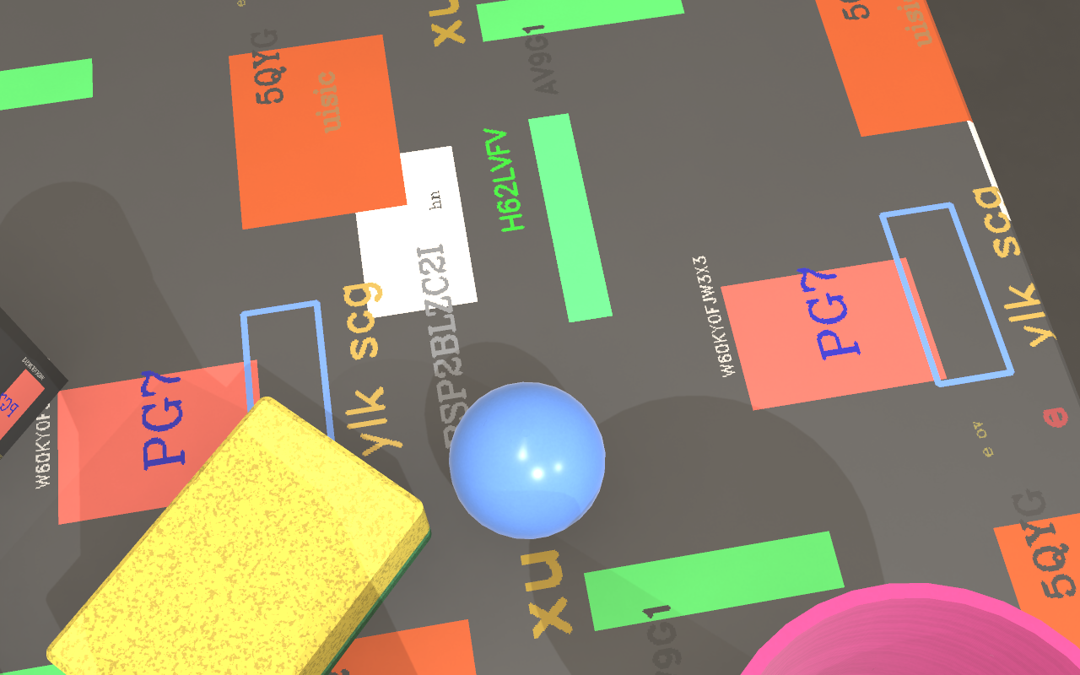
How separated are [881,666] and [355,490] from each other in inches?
5.46

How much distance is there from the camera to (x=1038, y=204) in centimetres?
118.5

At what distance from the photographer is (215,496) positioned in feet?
1.055

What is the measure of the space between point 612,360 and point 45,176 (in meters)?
0.195

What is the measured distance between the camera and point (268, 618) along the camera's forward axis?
308mm

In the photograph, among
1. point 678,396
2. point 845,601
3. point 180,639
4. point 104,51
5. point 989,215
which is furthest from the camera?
point 104,51

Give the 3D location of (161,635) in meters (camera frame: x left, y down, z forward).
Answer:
(0.095, 0.075, 0.306)

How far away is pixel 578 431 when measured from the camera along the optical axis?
31.9 centimetres

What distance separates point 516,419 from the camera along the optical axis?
12.44 inches

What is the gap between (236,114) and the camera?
1.337 ft

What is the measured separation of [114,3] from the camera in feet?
1.402

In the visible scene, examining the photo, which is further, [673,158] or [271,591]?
[673,158]

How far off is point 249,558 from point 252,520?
0.010 meters

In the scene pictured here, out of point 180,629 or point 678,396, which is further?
point 678,396

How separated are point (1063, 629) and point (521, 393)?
163 mm

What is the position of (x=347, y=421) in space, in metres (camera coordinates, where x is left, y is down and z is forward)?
(0.057, 0.025, 0.361)

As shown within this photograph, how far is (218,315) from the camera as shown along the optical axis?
37.6cm

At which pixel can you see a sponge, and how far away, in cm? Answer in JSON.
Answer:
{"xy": [253, 563], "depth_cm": 31.4}
